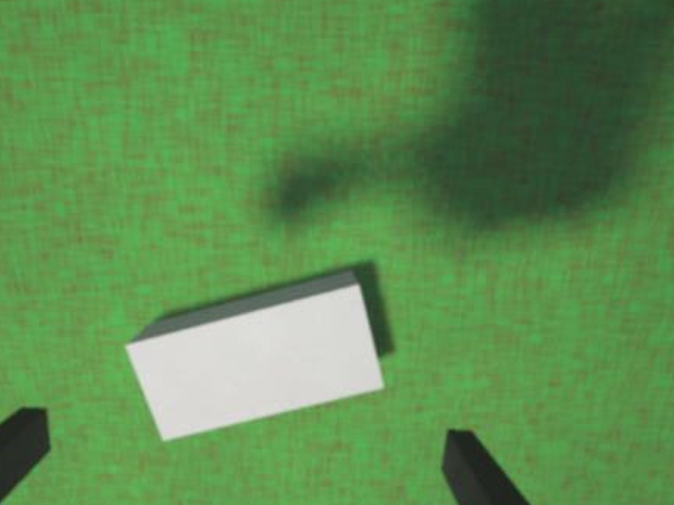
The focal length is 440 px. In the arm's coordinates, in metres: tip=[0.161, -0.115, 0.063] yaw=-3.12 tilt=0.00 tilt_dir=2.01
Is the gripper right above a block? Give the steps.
Block: pixel (257, 356)
Where the gripper would land: (280, 287)
Error right in the image ≈ -0.009 m
Error up in the image ≈ -0.027 m
Image right, in the arm's axes = (cos(yaw), sin(yaw)) = (cos(-3.12), sin(-3.12)) = (-1.000, -0.022)
Image up, in the arm's axes = (-sin(yaw), cos(yaw)) = (0.022, -1.000)
Move = error right × image right + error up × image up = -0.009 × (-1.000, -0.022) + (-0.027) × (0.022, -1.000) = (0.008, 0.027) m
New position = tip + move = (0.161, -0.115) + (0.008, 0.027) = (0.169, -0.088) m
Distance to move = √(0.008² + 0.027²) = 0.028 m
Lined up (within 0.02 m)? 0.028 ≥ 0.02, so no
